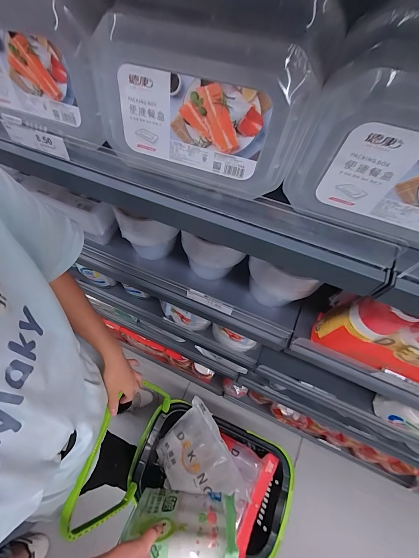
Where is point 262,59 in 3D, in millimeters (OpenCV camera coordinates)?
(39, -178, 253)

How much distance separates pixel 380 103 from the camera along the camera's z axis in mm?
237

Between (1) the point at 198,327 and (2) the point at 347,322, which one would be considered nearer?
(2) the point at 347,322

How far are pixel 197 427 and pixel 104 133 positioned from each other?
958mm

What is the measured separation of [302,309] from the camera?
0.629m

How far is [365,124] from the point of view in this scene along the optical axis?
0.828 feet

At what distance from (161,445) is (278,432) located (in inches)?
26.35

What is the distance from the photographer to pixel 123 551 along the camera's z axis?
1.347ft

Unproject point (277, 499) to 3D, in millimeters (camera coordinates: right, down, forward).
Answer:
(230, 800, 1008)

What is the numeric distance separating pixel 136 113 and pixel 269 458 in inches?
44.91

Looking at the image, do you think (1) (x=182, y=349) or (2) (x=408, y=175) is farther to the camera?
(1) (x=182, y=349)

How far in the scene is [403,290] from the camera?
326 millimetres

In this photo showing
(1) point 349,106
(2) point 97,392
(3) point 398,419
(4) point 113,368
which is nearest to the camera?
(1) point 349,106

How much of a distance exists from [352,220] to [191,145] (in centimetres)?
18.6

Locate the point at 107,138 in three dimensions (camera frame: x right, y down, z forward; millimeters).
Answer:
(-129, -170, 340)

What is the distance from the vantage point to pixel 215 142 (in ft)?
0.983

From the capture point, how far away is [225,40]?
24.4 centimetres

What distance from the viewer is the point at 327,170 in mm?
296

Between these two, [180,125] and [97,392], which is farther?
[97,392]

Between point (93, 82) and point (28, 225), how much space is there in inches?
6.69

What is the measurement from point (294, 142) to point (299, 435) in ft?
4.756

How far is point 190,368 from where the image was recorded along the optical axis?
123.2 cm

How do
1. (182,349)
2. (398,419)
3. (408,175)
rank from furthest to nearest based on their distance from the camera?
(182,349) → (398,419) → (408,175)
